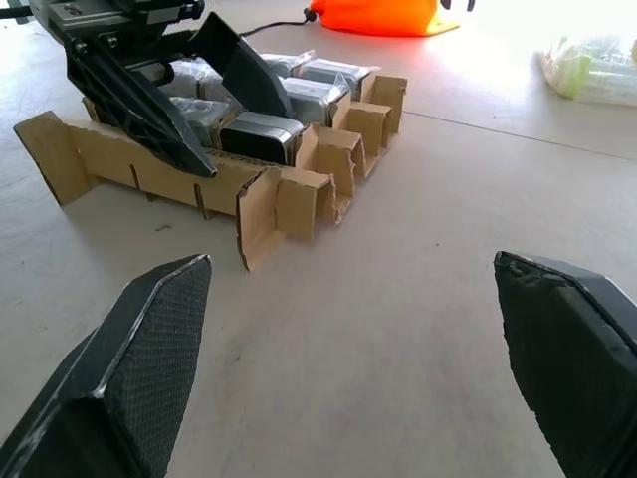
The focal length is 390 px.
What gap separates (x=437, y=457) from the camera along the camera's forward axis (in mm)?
116

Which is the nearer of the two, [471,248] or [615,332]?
[615,332]

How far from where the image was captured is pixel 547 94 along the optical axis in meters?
0.329

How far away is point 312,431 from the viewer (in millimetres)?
122

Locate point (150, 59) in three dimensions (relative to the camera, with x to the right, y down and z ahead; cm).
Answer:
(-8.6, -9.5, 20.5)

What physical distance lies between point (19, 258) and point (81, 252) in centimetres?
3.0

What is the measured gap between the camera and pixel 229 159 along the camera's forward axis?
0.198 meters

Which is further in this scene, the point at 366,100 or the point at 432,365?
the point at 366,100

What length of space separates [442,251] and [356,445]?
0.326 ft

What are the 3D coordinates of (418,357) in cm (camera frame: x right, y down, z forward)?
(3.8, 4.3, 14.1)

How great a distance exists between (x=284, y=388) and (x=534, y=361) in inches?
3.23

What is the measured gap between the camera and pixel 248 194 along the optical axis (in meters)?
0.167

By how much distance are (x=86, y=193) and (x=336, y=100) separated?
161 mm

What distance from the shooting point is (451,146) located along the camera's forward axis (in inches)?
10.17

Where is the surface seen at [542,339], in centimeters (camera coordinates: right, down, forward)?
(4.5, 2.0, 7.6)

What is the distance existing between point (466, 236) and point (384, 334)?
7.4 cm

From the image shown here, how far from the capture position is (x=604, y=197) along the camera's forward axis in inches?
8.36

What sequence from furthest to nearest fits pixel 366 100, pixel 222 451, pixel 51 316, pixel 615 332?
pixel 366 100 > pixel 51 316 > pixel 222 451 > pixel 615 332

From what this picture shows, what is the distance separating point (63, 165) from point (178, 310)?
0.193 m

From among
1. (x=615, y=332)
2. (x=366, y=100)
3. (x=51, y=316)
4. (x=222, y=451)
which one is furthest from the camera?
(x=366, y=100)

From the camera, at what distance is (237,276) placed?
0.582 ft

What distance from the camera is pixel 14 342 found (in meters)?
0.153

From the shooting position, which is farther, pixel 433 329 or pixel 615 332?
pixel 433 329
